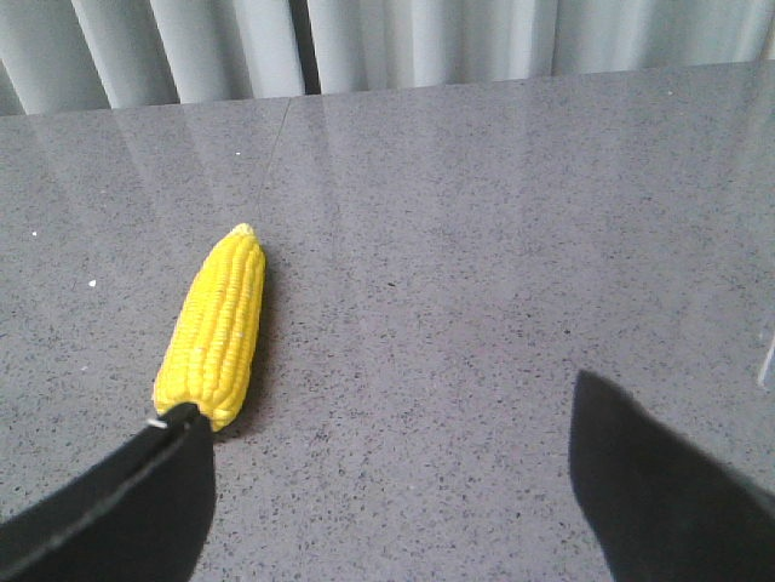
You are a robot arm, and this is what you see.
how far the corn from gripper fingers
Give it in inches.
My estimate: 9.1 in.
